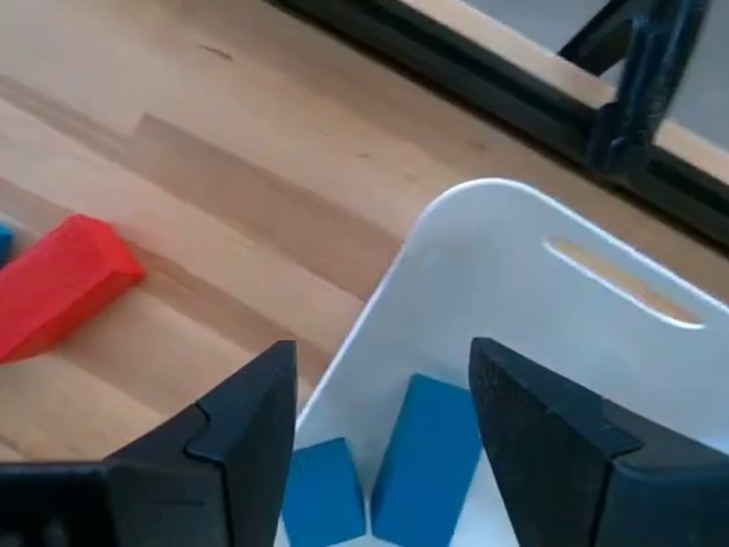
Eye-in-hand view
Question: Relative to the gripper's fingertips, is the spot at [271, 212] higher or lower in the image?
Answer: higher

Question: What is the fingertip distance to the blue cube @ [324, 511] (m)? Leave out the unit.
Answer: 0.111

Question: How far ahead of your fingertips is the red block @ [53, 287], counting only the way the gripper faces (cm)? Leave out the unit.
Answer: 8.4

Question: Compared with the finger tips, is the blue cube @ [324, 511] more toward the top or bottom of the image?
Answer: bottom

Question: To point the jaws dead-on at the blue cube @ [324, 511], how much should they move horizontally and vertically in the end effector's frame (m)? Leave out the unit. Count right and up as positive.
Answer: -0.018, -0.097

